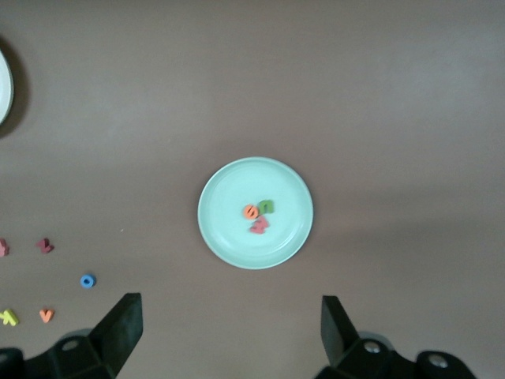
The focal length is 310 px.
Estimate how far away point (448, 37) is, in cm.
49.8
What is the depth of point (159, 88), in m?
0.523
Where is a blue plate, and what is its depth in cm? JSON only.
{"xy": [255, 179], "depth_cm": 53.8}
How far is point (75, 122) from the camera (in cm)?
53.7
